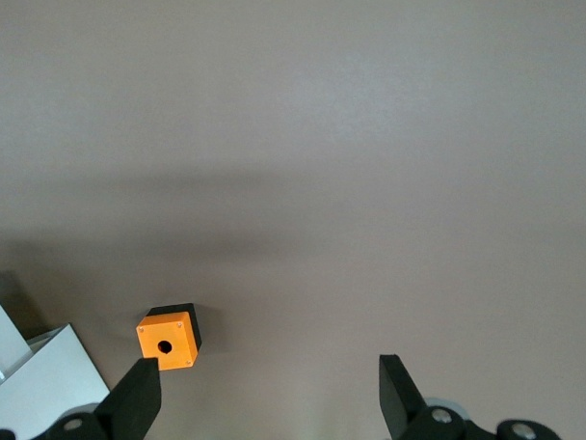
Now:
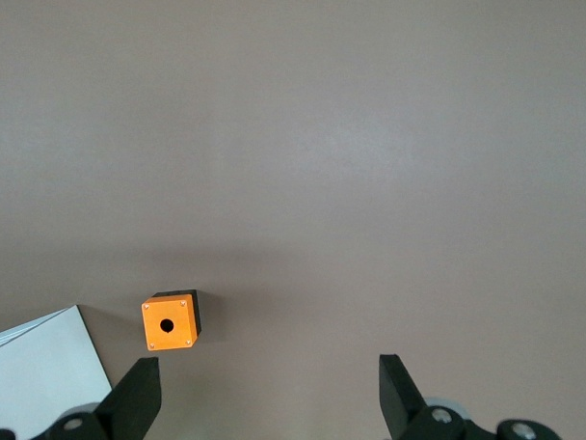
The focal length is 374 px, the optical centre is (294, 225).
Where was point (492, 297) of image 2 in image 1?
[504, 298]
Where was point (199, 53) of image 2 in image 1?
[174, 42]
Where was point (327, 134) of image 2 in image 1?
[326, 132]
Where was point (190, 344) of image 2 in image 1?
[191, 364]
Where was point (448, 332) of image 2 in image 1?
[458, 334]
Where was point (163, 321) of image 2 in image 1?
[160, 343]
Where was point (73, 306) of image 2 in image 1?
[66, 325]
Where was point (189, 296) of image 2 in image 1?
[186, 314]
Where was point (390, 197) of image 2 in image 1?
[398, 199]
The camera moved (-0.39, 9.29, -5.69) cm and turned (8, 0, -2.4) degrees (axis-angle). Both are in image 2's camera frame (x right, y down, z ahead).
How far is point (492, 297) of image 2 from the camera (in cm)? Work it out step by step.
In image 1: (504, 298)
Lens distortion: small
Corrected for the turn = (504, 298) rotated by (-8, 0, 2.4) degrees = (508, 363)
Disparity in y = 363 - 297 = 66 px
Pixels from centre = 363 - 225 = 138 px
Depth = (focal length * move down - pixels from centre * move ahead) / disparity = (374 * 9.29 - 138 * (-5.69)) / 66 = (3474.46 - (-785.22)) / 66 = 4259.68 / 66 = 64.5 cm
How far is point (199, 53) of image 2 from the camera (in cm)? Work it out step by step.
In image 1: (174, 42)
Lens distortion: small
Corrected for the turn = (174, 42) rotated by (-8, 0, 2.4) degrees = (187, 98)
Disparity in y = 98 - 53 = 45 px
Pixels from centre = 98 - 225 = -127 px
Depth = (focal length * move down - pixels from centre * move ahead) / disparity = (374 * 9.29 - (-127) * (-5.69)) / 45 = (3474.46 - 722.63) / 45 = 2751.83 / 45 = 61.2 cm
